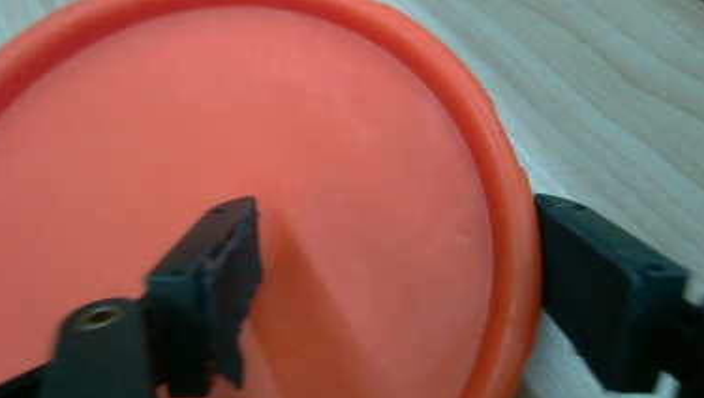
Prompt: As seen in the photo, which lies farther from the camera: the point at <618, 383> or the point at <680, 72>?
(1) the point at <680, 72> (2) the point at <618, 383>
Response: (1)

Prompt: Give the depth of the point at <19, 228> relative to the camera.
(1) 179 millimeters (2) 100 millimeters
Response: (2)

Prompt: What's the straight distance from the point at <618, 383> over to the point at <680, 72>?
(1) 58 millimeters (2) 109 millimeters
Response: (2)

Prompt: How far is it from the point at <481, 102> over to the point at <19, 228>?
(1) 350 millimeters (2) 611 millimeters (3) 201 millimeters (4) 115 millimeters
Response: (4)

Prompt: Measure the straight-line distance from the point at <684, 216> to the point at <321, 121>.
(1) 47 millimeters (2) 22 millimeters (3) 99 millimeters
Response: (3)

Prompt: From the camera, how far is the point at <684, 216>?
(1) 107 millimeters (2) 189 millimeters
Response: (1)

Prompt: Camera-to-point at <413, 34> range?
(1) 153 millimeters (2) 70 millimeters (3) 103 millimeters
Response: (3)

